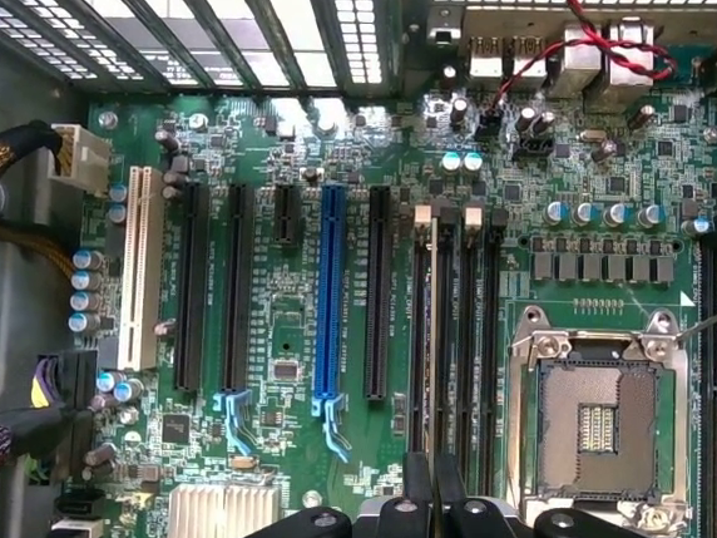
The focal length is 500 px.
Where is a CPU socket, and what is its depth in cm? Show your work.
Pixel: (599, 421)
Endpoints: (508, 415), (688, 420)
Size in pixels = √((688 - 508)² + (420 - 415)²) = 180 px
Physical size ≈ 7.7 cm
Depth = focal length · physical size / size in pixels = 500 · 7.7 / 180 = 21.4 cm
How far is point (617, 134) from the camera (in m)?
0.218
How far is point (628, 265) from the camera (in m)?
0.211
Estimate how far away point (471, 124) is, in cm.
22.1
